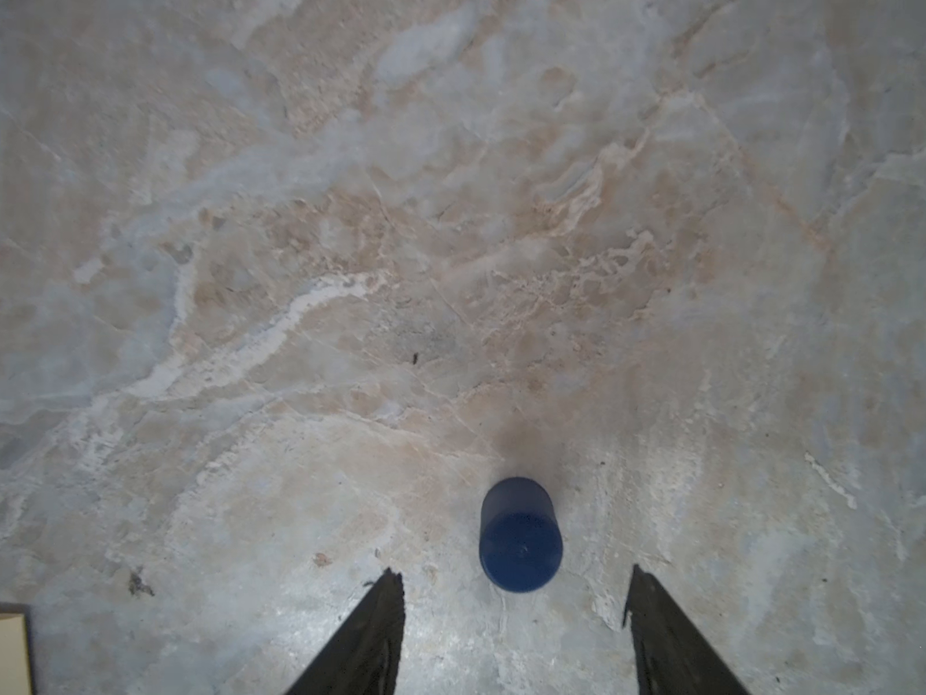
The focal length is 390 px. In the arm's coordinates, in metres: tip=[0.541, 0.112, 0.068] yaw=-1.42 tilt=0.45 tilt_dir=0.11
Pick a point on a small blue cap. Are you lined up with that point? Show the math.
Small blue cap: pixel (521, 536)
Where the gripper would land: (508, 558)
Offset right in the picture ≈ 0.003 m
Offset up in the picture ≈ 0.007 m
Picture right, in the arm's axes = (cos(yaw), sin(yaw)) = (cos(-1.42), sin(-1.42)) = (0.150, -0.989)
Picture up, in the arm's axes = (-sin(yaw), cos(yaw)) = (0.989, 0.150)
Move = offset right × picture right + offset up × picture up = 0.003 × (0.150, -0.989) + 0.007 × (0.989, 0.150) = (0.007, -0.002) m
New position = tip + move = (0.541, 0.112) + (0.007, -0.002) = (0.548, 0.110) m
Length of the move = √(0.007² + (-0.002)²) = 0.007 m
Lined up (within 0.02 m)? 0.007 < 0.02, so yes
